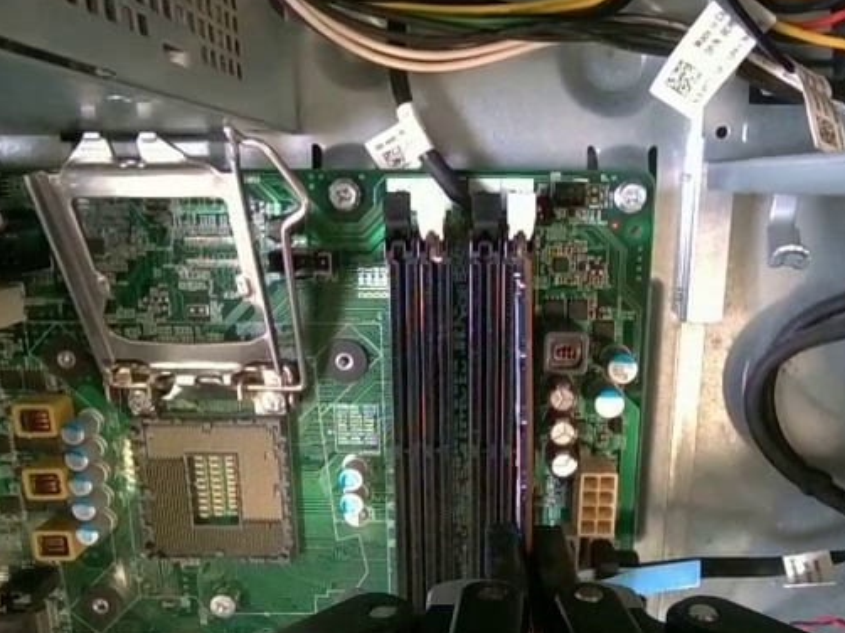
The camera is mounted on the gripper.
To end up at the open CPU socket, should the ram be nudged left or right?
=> left
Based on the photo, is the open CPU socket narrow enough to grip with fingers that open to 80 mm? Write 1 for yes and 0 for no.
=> 1
